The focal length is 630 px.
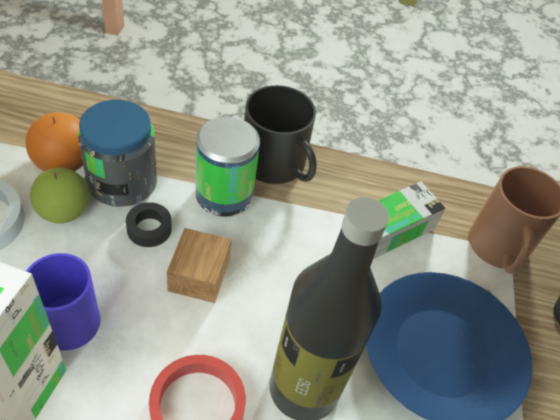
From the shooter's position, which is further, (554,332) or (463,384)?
(554,332)

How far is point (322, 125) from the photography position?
2167 mm

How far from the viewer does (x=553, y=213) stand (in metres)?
0.76

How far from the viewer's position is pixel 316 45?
8.000ft

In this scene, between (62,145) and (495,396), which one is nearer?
(495,396)

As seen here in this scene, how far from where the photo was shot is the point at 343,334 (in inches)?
19.61

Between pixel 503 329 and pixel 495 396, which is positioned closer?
pixel 495 396

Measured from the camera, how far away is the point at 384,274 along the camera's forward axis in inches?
30.32

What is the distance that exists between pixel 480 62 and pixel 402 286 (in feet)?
6.52

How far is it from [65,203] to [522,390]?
54.4 centimetres

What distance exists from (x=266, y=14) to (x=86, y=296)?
6.907 feet

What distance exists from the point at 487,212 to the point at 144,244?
41.6 centimetres

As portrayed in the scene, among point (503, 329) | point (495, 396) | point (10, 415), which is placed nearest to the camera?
point (10, 415)

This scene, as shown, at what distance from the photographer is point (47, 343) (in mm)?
582

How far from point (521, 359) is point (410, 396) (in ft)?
0.46

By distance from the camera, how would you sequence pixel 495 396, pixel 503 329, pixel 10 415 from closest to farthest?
1. pixel 10 415
2. pixel 495 396
3. pixel 503 329

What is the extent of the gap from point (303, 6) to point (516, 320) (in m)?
2.11

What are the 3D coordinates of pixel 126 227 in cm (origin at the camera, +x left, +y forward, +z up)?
(18.4, 75.5, -2.1)

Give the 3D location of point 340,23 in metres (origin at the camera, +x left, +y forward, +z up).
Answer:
(-0.243, 2.548, 0.758)

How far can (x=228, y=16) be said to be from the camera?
8.172ft

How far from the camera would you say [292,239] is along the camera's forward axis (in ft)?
2.58

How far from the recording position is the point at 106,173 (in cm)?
73.2

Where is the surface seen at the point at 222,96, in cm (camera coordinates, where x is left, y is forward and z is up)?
(20.0, 220.1, 39.8)
